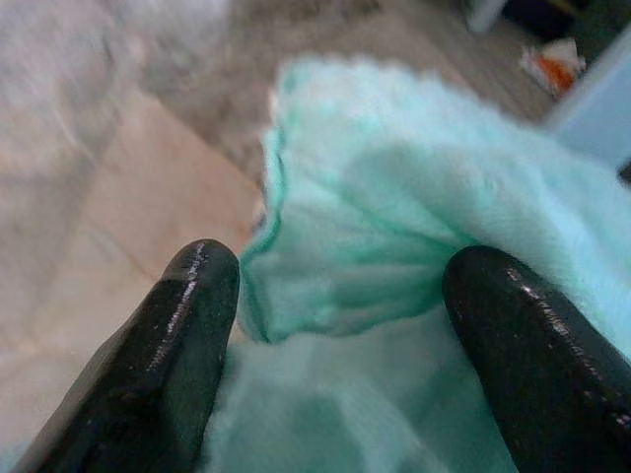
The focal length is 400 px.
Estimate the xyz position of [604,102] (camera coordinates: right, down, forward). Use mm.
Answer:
(146, -69, 203)

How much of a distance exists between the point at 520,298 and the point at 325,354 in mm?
44

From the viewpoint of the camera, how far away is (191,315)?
0.227 ft

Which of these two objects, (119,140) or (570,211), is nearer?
(570,211)

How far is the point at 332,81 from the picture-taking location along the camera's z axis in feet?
0.483

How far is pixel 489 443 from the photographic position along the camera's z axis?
7.9 centimetres

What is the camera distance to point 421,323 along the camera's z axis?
101mm

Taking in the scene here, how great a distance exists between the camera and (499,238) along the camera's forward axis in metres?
0.091

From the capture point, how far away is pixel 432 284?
0.341ft

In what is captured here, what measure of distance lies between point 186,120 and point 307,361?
0.612 m

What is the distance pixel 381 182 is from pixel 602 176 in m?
0.072

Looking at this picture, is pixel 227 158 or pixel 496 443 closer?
pixel 496 443

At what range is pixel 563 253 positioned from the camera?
0.086 meters

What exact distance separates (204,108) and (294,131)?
582 mm

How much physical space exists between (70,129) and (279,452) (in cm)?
59.5

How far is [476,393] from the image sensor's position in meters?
0.085

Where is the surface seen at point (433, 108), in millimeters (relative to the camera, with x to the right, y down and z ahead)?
(40, -45, 139)

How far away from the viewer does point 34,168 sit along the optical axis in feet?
1.600

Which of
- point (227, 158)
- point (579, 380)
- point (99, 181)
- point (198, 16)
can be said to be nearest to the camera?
point (579, 380)

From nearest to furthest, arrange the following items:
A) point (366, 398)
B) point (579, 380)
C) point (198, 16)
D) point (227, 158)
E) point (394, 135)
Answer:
point (579, 380) → point (366, 398) → point (394, 135) → point (227, 158) → point (198, 16)

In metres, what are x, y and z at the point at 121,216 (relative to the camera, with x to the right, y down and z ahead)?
(-0.247, -0.027, 0.500)

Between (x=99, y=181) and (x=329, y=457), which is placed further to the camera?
(x=99, y=181)
